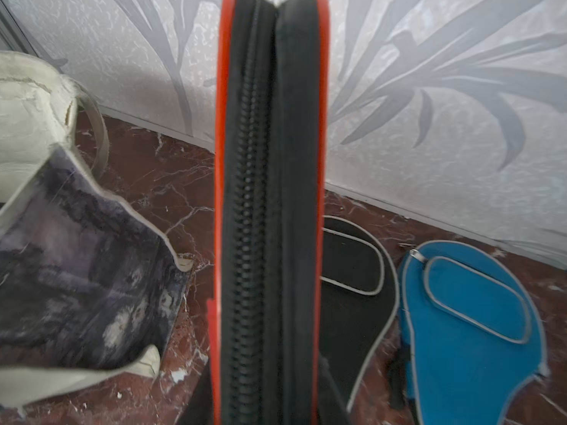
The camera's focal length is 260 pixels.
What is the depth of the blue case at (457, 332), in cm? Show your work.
True span: about 20.2 cm
Endpoints: (401, 332), (544, 332)
Span in pixels = 544 - 401 = 143 px
Depth = focal length * true span / span in pixels = 260 * 20.2 / 143 = 36.7 cm
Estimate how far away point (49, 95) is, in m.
0.240
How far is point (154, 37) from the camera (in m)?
0.452
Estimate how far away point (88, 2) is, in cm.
44.4
